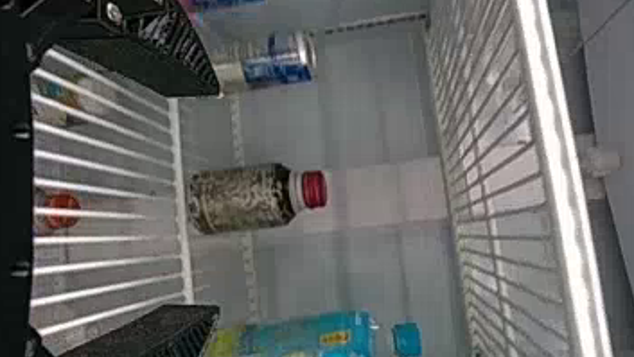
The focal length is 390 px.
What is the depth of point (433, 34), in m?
0.49
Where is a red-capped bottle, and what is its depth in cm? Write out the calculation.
Pixel: (241, 198)
Opposite edges: (190, 204), (325, 189)
Size in the image = √((325 − 190)² + (204 − 189)²) = 136 px
True size ≈ 12.8 cm
Depth = focal length × true size / size in the image = 390 × 12.8 / 136 = 36.7 cm
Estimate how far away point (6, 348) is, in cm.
7.6
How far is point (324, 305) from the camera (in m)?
0.53
